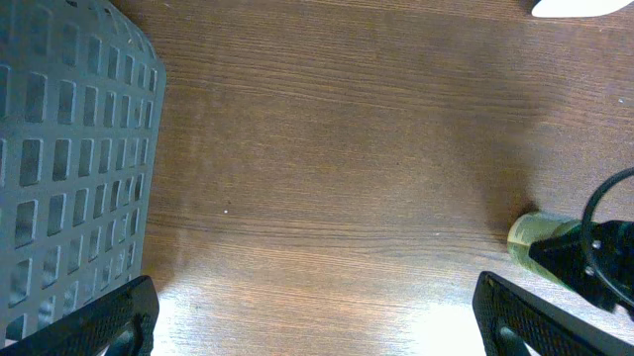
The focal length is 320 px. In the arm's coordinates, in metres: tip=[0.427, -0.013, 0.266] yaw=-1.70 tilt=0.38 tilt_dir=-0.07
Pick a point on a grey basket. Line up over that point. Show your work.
Grey basket: pixel (82, 69)
Going straight down, the gripper lands at: (323, 189)
Gap right in the image ≈ -0.161 m
Gap up in the image ≈ 0.097 m
Image right, in the arm's axes = (cos(yaw), sin(yaw)) = (cos(-1.70), sin(-1.70)) = (-0.129, -0.992)
Image up, in the arm's axes = (-sin(yaw), cos(yaw)) = (0.992, -0.129)
Move = gap right × image right + gap up × image up = -0.161 × (-0.129, -0.992) + 0.097 × (0.992, -0.129) = (0.117, 0.147) m
Target = tip + move = (0.427, -0.013) + (0.117, 0.147) = (0.544, 0.134) m
Distance to move = √(0.117² + 0.147²) = 0.188 m
Lined up before the move (within 0.02 m)? 0.188 ≥ 0.02, so no
